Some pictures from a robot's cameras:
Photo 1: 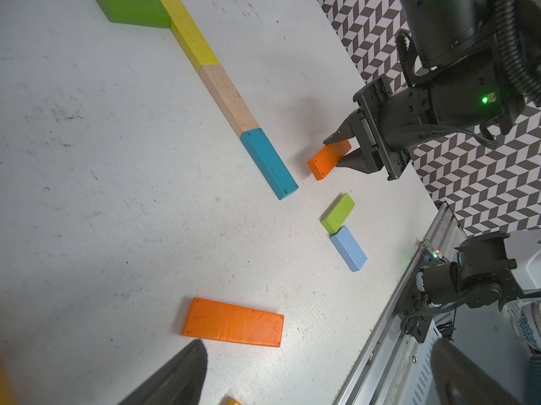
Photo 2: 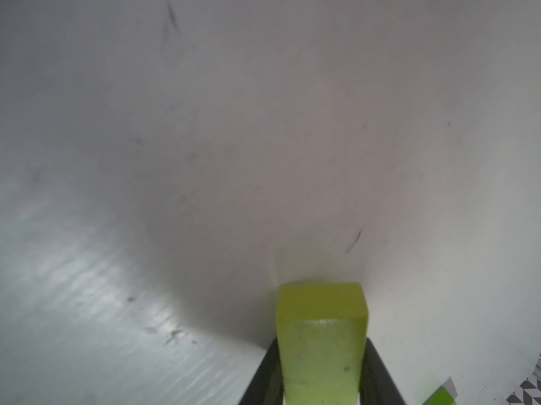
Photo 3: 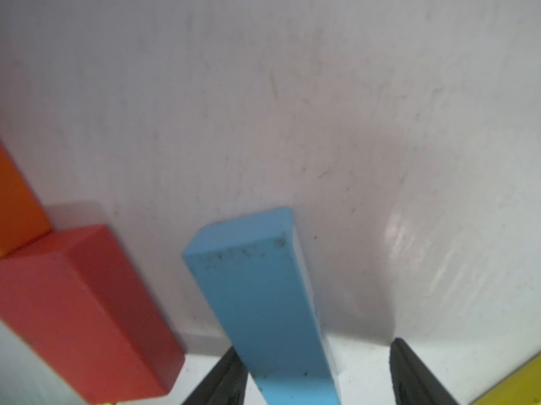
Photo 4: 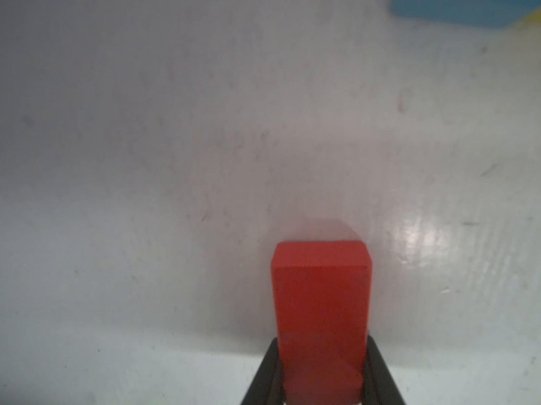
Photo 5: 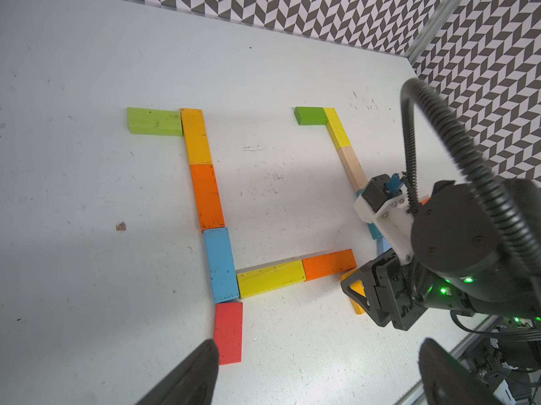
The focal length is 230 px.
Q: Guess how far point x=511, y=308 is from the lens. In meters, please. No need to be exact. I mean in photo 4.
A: 0.07 m or so.
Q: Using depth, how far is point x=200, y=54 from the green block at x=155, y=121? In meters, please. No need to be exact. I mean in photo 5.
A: It comes to 0.17 m.
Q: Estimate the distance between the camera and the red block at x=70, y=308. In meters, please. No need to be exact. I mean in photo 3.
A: About 0.07 m from the camera.
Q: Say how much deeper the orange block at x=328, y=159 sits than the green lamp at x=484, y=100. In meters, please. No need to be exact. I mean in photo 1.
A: The gap is 0.14 m.
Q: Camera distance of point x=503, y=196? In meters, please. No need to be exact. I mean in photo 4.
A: I'd estimate 0.06 m.
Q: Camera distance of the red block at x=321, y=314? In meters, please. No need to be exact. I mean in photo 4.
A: I'd say 0.06 m.
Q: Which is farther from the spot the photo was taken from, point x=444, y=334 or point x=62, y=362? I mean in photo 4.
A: That's point x=62, y=362.
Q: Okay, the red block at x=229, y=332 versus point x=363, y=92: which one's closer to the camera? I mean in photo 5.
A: Should be the red block at x=229, y=332.
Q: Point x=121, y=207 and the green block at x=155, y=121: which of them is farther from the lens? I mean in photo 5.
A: The green block at x=155, y=121 is further.
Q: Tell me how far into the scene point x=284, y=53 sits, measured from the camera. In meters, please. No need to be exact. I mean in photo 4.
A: About 0.06 m.
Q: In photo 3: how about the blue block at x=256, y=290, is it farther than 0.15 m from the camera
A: no
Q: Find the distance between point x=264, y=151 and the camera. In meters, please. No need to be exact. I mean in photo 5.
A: Approximately 0.39 m.
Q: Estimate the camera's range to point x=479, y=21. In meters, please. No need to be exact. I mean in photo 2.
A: It's roughly 0.07 m from the lens.
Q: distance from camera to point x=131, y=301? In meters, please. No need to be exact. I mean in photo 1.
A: 0.20 m from the camera.
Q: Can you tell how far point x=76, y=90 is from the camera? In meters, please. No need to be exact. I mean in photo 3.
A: Around 0.06 m.
